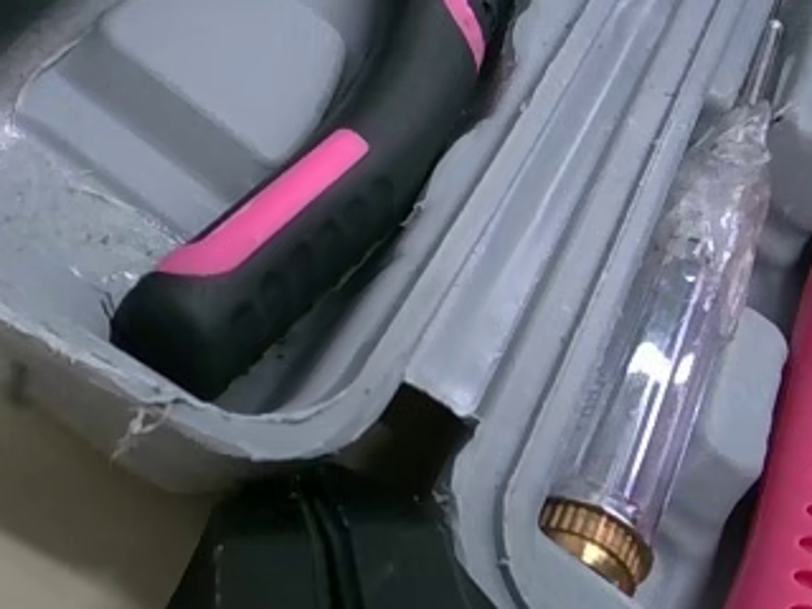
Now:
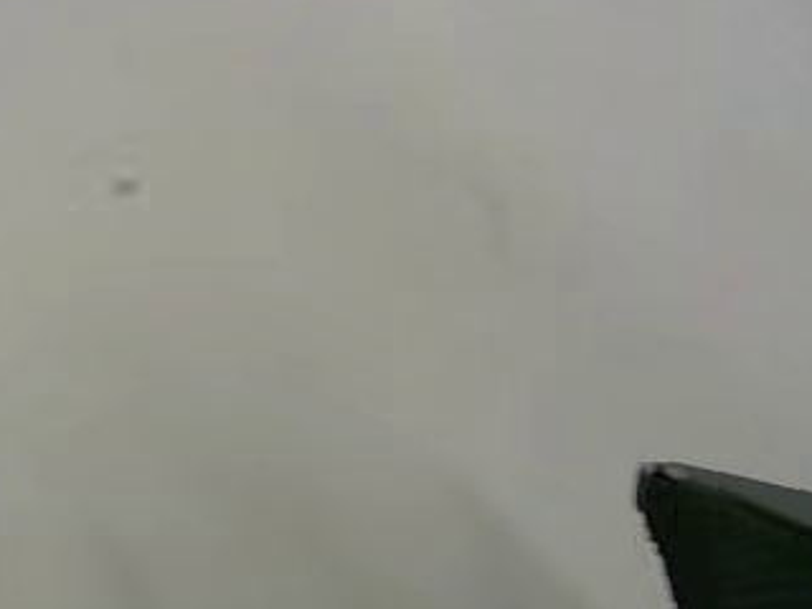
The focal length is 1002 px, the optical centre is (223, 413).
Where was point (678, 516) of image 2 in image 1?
on the gripper
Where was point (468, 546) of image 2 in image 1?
out of view
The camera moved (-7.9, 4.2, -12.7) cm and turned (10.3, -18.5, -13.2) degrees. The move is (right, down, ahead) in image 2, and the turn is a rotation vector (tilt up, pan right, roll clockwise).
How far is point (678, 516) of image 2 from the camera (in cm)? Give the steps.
Same point in image 1: it moves with the camera, so can't triangulate
Depth ≈ 9.4 cm
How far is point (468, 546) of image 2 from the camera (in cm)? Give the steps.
Same point in image 1: out of view, so can't triangulate
Depth ≈ 15.6 cm
